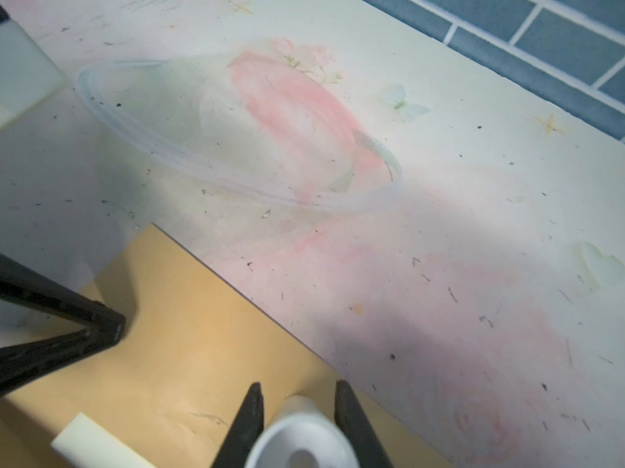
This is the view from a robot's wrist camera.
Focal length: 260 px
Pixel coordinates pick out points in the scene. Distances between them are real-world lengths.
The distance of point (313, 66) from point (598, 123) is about 32 cm.
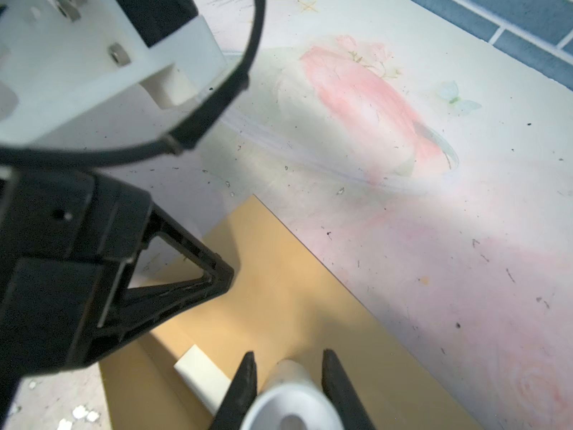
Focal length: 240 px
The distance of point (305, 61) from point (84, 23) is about 21 cm.
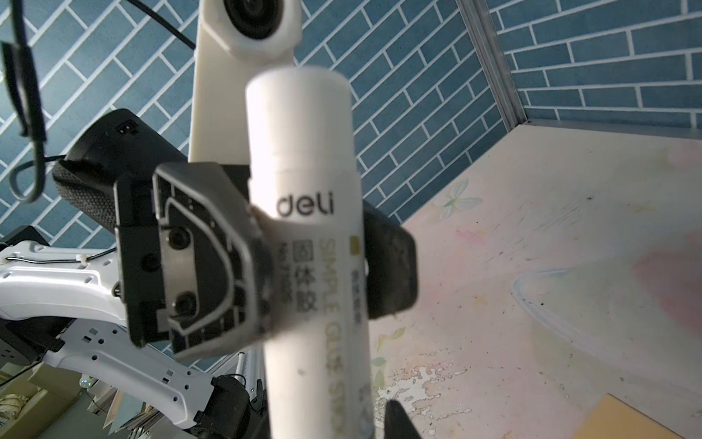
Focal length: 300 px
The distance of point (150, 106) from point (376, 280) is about 65 cm.
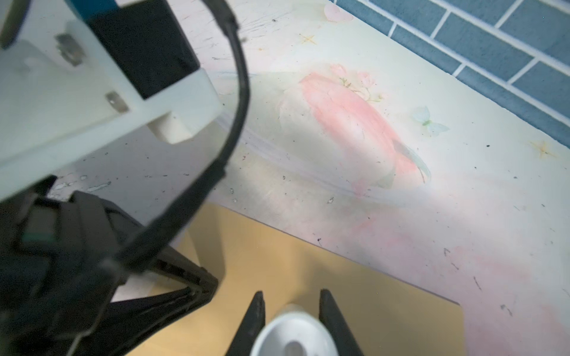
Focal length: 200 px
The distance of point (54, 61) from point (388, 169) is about 23 cm.
